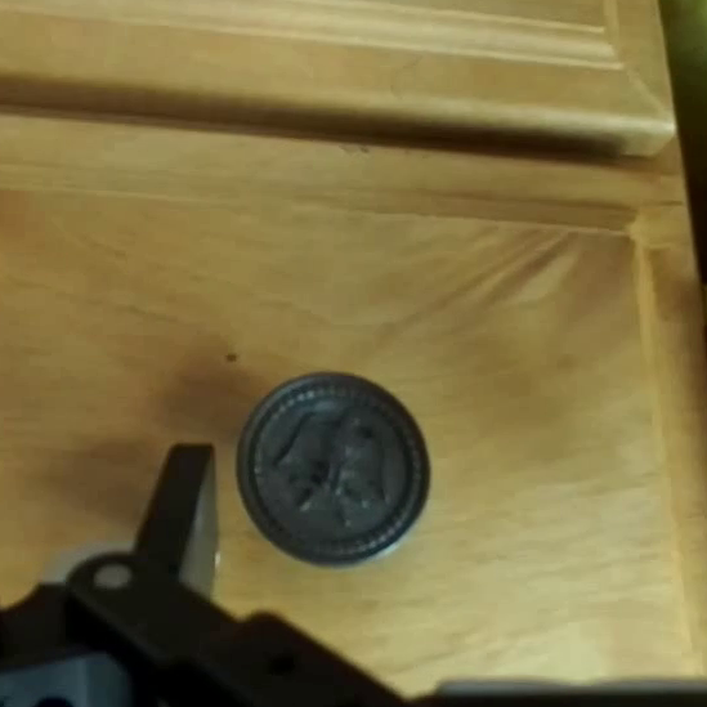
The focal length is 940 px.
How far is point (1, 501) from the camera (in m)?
0.157
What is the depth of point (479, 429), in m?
0.176
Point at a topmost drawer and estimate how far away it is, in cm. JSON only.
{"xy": [48, 269], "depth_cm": 17.1}
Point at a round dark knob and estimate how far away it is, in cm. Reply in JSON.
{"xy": [331, 470], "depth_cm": 14.9}
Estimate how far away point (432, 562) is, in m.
0.167
